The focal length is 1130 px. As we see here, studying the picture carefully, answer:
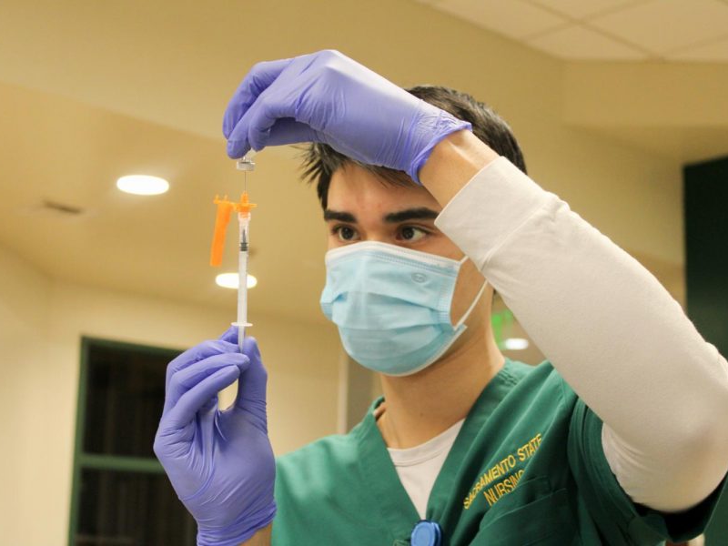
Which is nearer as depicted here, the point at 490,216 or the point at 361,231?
the point at 490,216

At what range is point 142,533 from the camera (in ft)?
19.9

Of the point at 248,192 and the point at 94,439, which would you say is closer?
the point at 248,192

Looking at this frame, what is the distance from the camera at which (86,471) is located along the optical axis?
5651 mm

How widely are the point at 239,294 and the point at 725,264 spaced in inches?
147

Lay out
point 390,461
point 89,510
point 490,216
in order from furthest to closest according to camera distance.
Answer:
point 89,510 > point 390,461 > point 490,216

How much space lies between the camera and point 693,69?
442 centimetres

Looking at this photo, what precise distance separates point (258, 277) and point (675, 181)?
6.29 feet

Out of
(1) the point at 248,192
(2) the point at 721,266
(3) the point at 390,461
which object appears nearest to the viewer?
(3) the point at 390,461

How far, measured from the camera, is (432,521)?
1.36 meters

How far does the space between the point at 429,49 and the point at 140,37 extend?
1.13 m

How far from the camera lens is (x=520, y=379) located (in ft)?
4.91

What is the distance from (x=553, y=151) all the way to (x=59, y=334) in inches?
96.3

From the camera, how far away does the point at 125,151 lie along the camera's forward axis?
11.7 feet

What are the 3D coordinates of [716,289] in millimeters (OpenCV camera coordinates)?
(1481, 71, 4747)

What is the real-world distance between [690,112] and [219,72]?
6.53 feet

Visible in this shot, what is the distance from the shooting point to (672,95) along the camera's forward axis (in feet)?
14.6

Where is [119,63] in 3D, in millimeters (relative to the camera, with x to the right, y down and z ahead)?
(-696, -598, 3230)

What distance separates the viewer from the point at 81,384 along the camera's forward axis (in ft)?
17.6

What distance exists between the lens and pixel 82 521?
5577 mm

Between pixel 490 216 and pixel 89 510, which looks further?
pixel 89 510

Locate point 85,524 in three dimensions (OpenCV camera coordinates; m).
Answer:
(-1.38, 1.25, 5.61)

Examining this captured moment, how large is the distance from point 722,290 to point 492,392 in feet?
11.5
